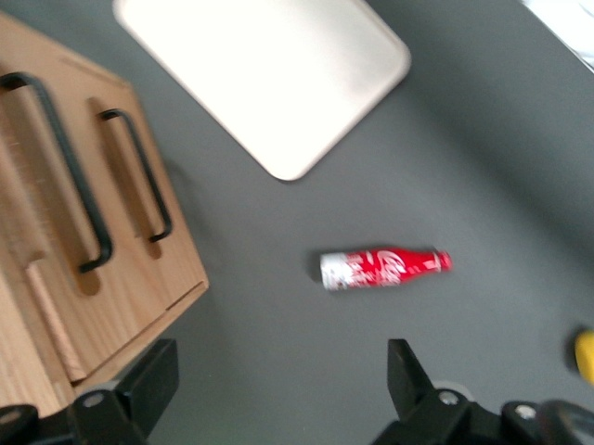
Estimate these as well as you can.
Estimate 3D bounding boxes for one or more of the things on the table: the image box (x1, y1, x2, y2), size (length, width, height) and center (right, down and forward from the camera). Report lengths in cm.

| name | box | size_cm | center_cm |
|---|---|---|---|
| red soda bottle | [320, 248, 453, 290] | [19.1, 5.3, 4.8] | [13.3, 6.5, 54.1] |

